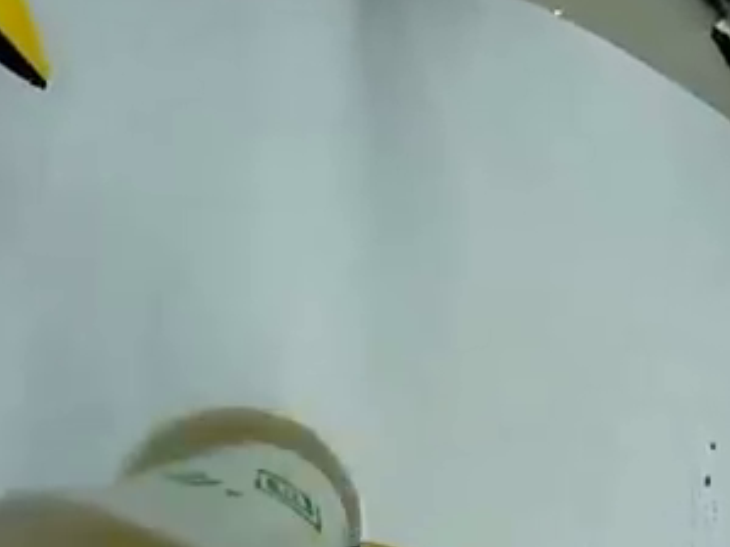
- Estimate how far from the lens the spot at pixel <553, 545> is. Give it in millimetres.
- The spot at pixel <553, 545> appears at a camera distance of 279 mm.
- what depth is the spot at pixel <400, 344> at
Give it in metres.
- In this image, the depth of the spot at pixel <400, 344> is roughly 0.288 m.
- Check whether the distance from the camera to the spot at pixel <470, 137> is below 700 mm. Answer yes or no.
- Yes
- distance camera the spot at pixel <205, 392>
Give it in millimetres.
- Measured from the camera, the spot at pixel <205, 392> is 238 mm away.
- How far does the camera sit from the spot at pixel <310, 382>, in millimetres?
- The spot at pixel <310, 382> appears at a camera distance of 260 mm.
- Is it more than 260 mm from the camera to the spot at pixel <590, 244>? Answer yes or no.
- Yes
